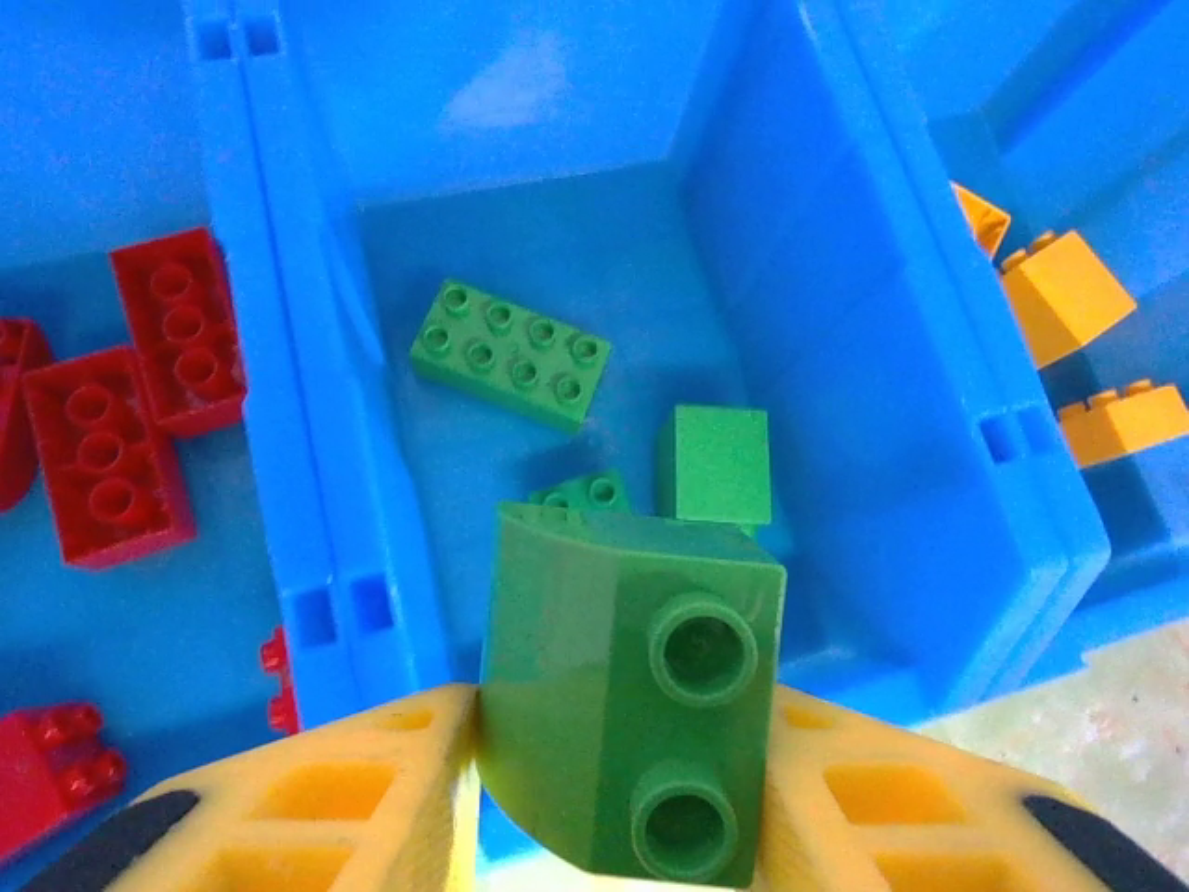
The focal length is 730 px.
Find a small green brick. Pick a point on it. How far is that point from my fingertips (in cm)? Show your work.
Where the fingertips would meet: pixel (602, 673), depth ~ 9.5 cm
Small green brick: pixel (712, 446), depth ~ 23.9 cm
Ahead = object depth - fingertip depth = 23.9 - 9.5 = 14.4 cm
Right of the fingertips ~ 3.7 cm
Down from the fingertips ~ -2.9 cm
Straight-line distance = sqrt(ahead**2 + right**2 + down**2) = sqrt(14.4**2 + 3.7**2 + (-2.9)**2) = 15.1 cm
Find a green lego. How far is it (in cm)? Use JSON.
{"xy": [628, 658], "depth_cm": 6.9}
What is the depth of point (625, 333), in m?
0.28
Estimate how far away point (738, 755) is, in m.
0.07
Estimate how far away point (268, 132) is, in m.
0.16
